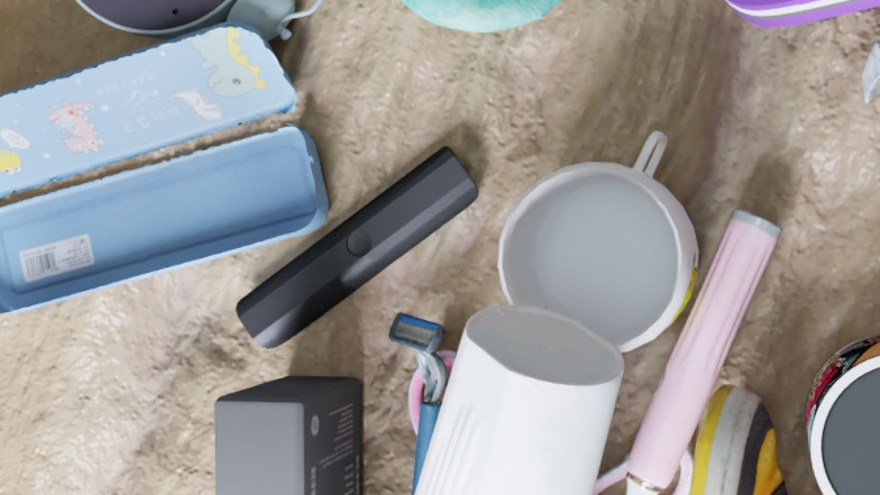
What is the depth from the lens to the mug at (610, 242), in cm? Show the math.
Edge pixels: (651, 133), (650, 342)
Actual size parallel to the image plane ≈ 10.3 cm
Size in pixels = √((651 - 650)² + (342 - 133)²) = 209 px
Focal length ≈ 1200 px
Depth = focal length · actual size / size in pixels = 1200 · 10.3 / 209 = 59.1 cm
